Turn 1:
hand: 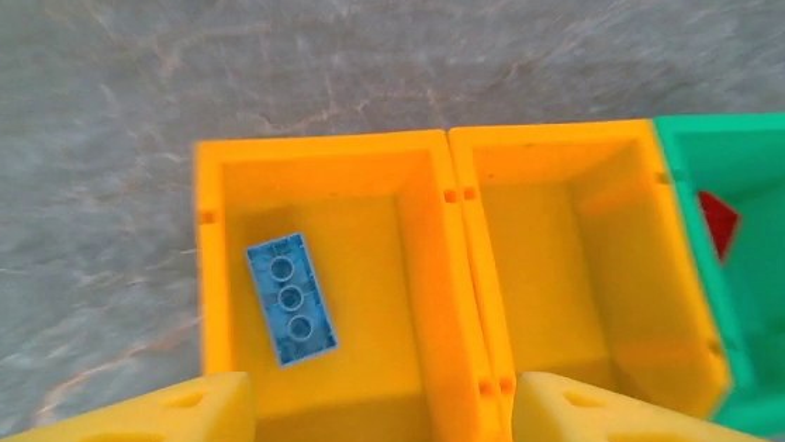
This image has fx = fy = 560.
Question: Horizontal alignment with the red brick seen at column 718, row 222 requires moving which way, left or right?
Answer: right

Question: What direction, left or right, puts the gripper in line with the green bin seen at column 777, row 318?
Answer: right

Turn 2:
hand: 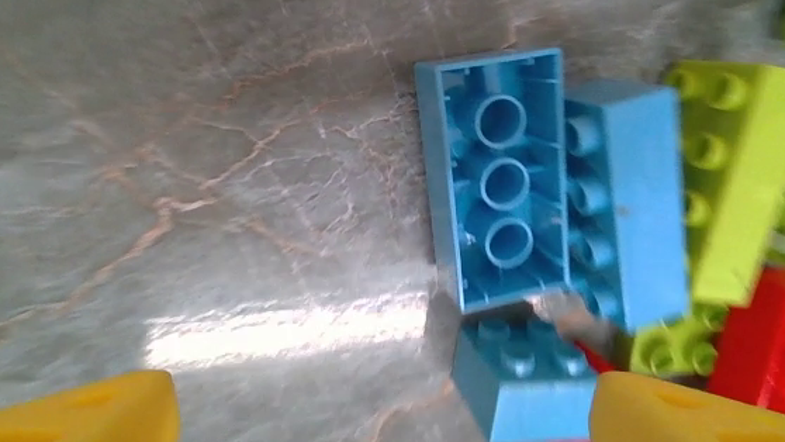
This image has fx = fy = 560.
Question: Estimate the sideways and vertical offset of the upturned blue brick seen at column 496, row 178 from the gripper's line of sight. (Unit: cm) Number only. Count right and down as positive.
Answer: [2.9, -1.2]

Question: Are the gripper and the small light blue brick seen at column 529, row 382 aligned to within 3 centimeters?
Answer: no

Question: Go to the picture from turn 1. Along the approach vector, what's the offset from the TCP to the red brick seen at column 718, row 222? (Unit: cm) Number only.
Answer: 24.8

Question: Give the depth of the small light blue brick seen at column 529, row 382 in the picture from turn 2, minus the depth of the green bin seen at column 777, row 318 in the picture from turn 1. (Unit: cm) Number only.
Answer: -21.1

